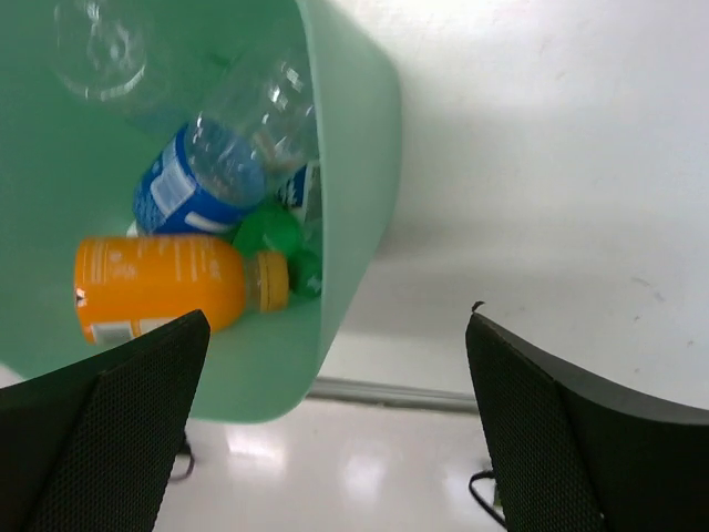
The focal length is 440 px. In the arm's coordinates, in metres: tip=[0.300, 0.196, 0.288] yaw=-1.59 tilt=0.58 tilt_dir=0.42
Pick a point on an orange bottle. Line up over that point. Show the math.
Orange bottle: at (156, 283)
Where the gripper would land: (430, 186)
Offset right in the picture ≈ -0.126 m
Offset up in the picture ≈ -0.024 m
Picture right, in the arm's axes = (cos(yaw), sin(yaw)) = (cos(-1.59), sin(-1.59)) = (-0.019, -1.000)
Picture up, in the arm's axes = (-sin(yaw), cos(yaw)) = (1.000, -0.019)
Move = offset right * picture right + offset up * picture up = -0.126 * (-0.019, -1.000) + (-0.024) * (1.000, -0.019) = (-0.022, 0.126) m
Goal = tip + move = (0.300, 0.196) + (-0.022, 0.126) = (0.278, 0.322) m
Distance to move = sqrt((-0.022)^2 + 0.126^2) = 0.128 m
Already lined up (within 0.02 m)? 0.128 >= 0.02, so no
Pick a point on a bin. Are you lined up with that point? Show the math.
Bin: at (360, 166)
Where the gripper would land: (430, 186)
Offset right in the picture ≈ -0.014 m
Offset up in the picture ≈ 0.041 m
Picture right, in the arm's axes = (cos(yaw), sin(yaw)) = (cos(-1.59), sin(-1.59)) = (-0.019, -1.000)
Picture up, in the arm's axes = (-sin(yaw), cos(yaw)) = (1.000, -0.019)
Move = offset right * picture right + offset up * picture up = -0.014 * (-0.019, -1.000) + 0.041 * (1.000, -0.019) = (0.041, 0.013) m
Goal = tip + move = (0.300, 0.196) + (0.041, 0.013) = (0.341, 0.209) m
Distance to move = sqrt(0.041^2 + 0.013^2) = 0.043 m
Lined up (within 0.02 m)? 0.043 >= 0.02, so no
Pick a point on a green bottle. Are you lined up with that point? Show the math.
Green bottle: at (278, 237)
Where the gripper would land: (430, 186)
Offset right in the picture ≈ -0.096 m
Offset up in the picture ≈ -0.022 m
Picture right, in the arm's axes = (cos(yaw), sin(yaw)) = (cos(-1.59), sin(-1.59)) = (-0.019, -1.000)
Picture up, in the arm's axes = (-sin(yaw), cos(yaw)) = (1.000, -0.019)
Move = offset right * picture right + offset up * picture up = -0.096 * (-0.019, -1.000) + (-0.022) * (1.000, -0.019) = (-0.020, 0.096) m
Goal = tip + move = (0.300, 0.196) + (-0.020, 0.096) = (0.280, 0.292) m
Distance to move = sqrt((-0.020)^2 + 0.096^2) = 0.098 m
Lined up (within 0.02 m)? 0.098 >= 0.02, so no
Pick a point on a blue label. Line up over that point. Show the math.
Blue label: at (172, 191)
Where the gripper would land: (430, 186)
Offset right in the picture ≈ -0.131 m
Offset up in the picture ≈ 0.021 m
Picture right, in the arm's axes = (cos(yaw), sin(yaw)) = (cos(-1.59), sin(-1.59)) = (-0.019, -1.000)
Picture up, in the arm's axes = (-sin(yaw), cos(yaw)) = (1.000, -0.019)
Move = offset right * picture right + offset up * picture up = -0.131 * (-0.019, -1.000) + 0.021 * (1.000, -0.019) = (0.023, 0.131) m
Goal = tip + move = (0.300, 0.196) + (0.023, 0.131) = (0.323, 0.327) m
Distance to move = sqrt(0.023^2 + 0.131^2) = 0.133 m
Already lined up (within 0.02 m)? 0.133 >= 0.02, so no
